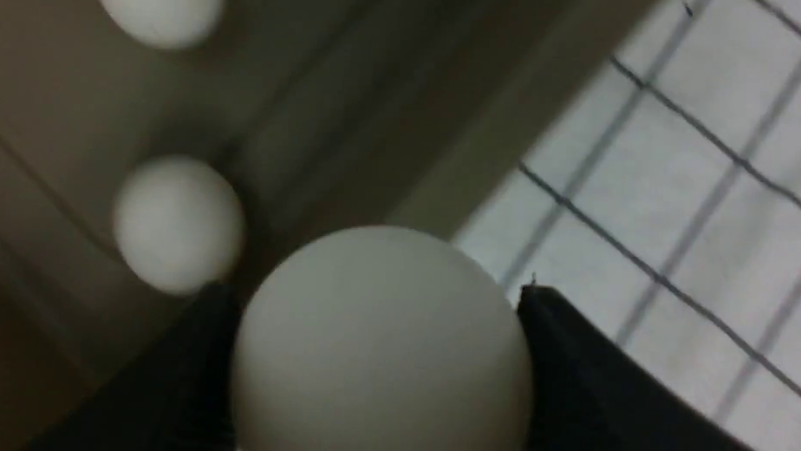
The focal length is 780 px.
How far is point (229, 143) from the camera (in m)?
0.247
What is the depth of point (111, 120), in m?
0.245
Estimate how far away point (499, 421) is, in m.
0.093
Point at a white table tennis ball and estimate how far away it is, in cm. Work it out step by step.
Pixel: (382, 361)
Endpoints: (237, 338), (524, 338)
Size in pixels = 524 - 237 = 287 px
True size ≈ 3.7 cm
Distance from the camera = focal length * true size / size in pixels = 780 * 3.7 / 287 = 10.1 cm
